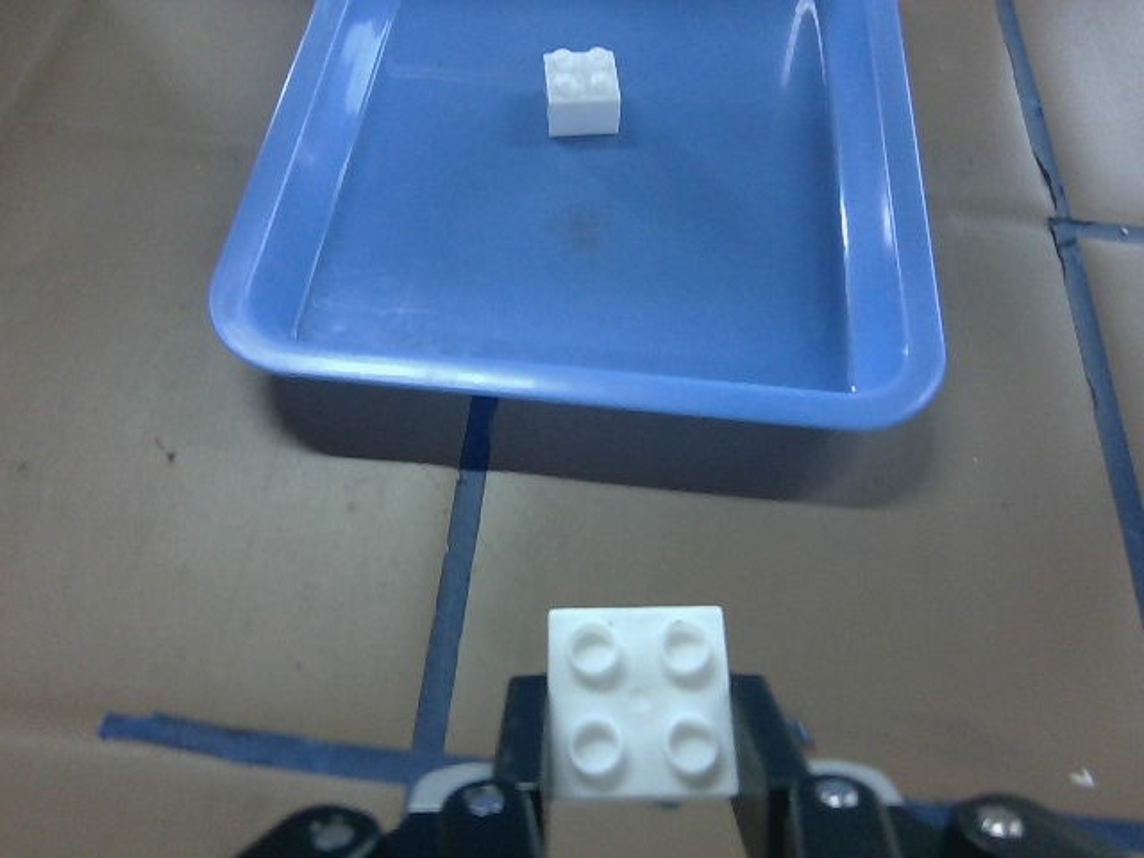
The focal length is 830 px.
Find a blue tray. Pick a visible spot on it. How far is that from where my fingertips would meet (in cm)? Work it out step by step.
Where the fingertips would meet: at (638, 734), depth ≈ 16.0 cm
Blue tray: at (721, 260), depth ≈ 35.2 cm
Forward = object depth − fingertip depth = 35.2 − 16.0 = 19.2 cm
Right of the fingertips ≈ 4.8 cm
Down from the fingertips ≈ -13.0 cm
Distance = √(forward² + right² + down²) = √(19.2² + 4.8² + (-13.0)²) = 23.7 cm
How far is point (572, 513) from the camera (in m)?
0.293
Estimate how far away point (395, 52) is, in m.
0.409
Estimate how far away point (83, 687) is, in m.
0.262
